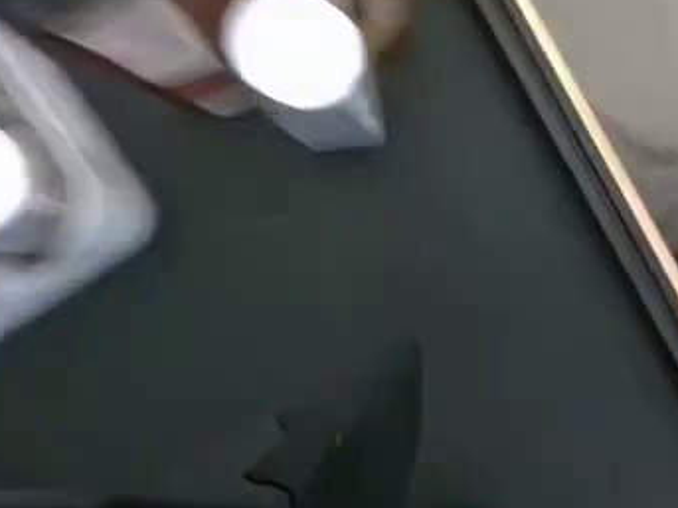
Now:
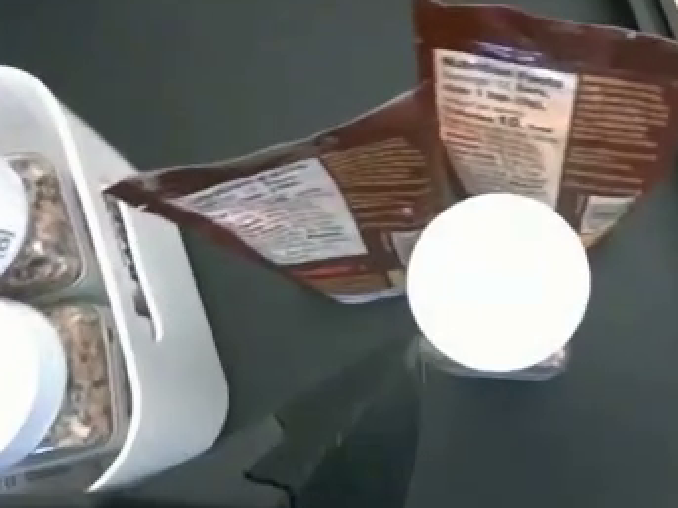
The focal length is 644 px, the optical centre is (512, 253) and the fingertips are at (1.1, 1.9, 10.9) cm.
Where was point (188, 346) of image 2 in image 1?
[105, 164]
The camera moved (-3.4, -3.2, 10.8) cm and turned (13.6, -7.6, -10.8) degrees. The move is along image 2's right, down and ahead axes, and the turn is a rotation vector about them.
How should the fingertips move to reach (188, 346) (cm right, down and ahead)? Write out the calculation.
Same point in image 1: (105, 164)
Lens distortion: small
Without the rotation = (105, 164) rotated by (-13.6, 7.6, 10.8) degrees = (229, 257)
Disparity in y = 257 - 346 = -89 px
Pixels from centre = 257 - 253 = 4 px
Depth = (focal length * move down - pixels from centre * move ahead) / disparity = (644 * (-3.2) - 4 * 10.8) / (-89) = (-2060.8 - 43.2) / (-89) = -2104 / (-89) = 23.6 cm
Right of the camera ~ -12.0 cm
Down from the camera ~ 3.5 cm
Offset = (right, down, depth) - fingertips = (-12.0, 3.5, 23.6) - (1.1, 1.9, 10.9) = (-13.1, 1.6, 12.7) cm
Between the fingers? no
